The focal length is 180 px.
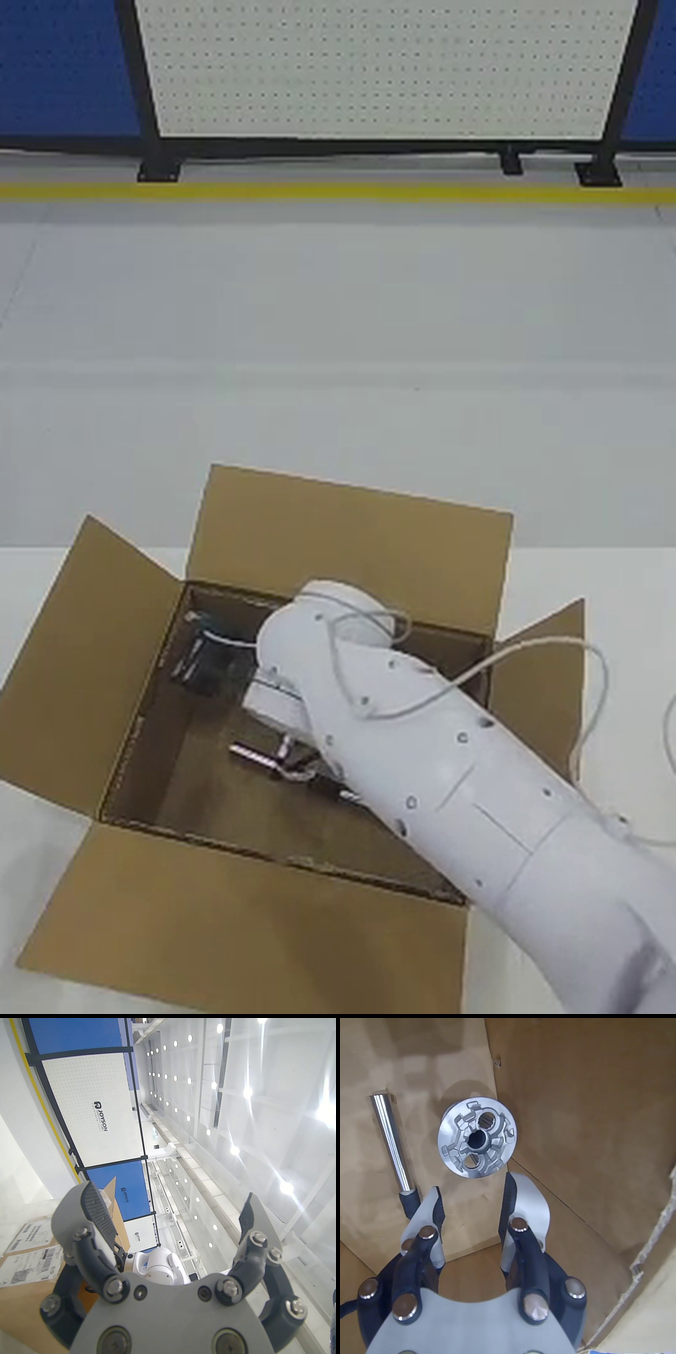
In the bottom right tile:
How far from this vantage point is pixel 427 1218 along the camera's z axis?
0.093 metres

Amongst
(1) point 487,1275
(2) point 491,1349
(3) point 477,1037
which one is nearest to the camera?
(2) point 491,1349

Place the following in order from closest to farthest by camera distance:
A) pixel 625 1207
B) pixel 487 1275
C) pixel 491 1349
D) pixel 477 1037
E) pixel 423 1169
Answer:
pixel 491 1349 → pixel 625 1207 → pixel 477 1037 → pixel 423 1169 → pixel 487 1275

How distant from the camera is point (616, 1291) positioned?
11.4cm

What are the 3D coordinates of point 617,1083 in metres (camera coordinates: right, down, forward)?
(0.039, -0.036, 0.064)

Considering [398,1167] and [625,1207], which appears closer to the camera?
[625,1207]

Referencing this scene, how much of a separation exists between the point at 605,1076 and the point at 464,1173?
106mm

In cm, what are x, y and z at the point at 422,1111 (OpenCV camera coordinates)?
(-7.8, -6.7, 14.6)

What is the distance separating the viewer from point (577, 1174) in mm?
106

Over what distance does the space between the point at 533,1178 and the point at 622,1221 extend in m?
0.084

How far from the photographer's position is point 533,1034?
0.291 ft

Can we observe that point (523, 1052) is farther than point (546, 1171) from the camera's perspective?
No

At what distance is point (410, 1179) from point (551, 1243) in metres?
0.154

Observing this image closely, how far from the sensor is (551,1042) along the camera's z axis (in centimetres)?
8.1

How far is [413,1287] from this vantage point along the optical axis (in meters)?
0.061

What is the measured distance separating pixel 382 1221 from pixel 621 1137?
0.760 feet

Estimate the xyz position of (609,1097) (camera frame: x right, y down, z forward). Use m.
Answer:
(0.039, -0.033, 0.069)

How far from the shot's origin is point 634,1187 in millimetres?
76

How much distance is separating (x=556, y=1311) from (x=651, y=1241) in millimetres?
49

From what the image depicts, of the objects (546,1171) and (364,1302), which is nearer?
(364,1302)

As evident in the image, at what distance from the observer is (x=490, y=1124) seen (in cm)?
12.7

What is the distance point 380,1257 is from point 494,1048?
0.274 metres

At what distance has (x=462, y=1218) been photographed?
230 millimetres
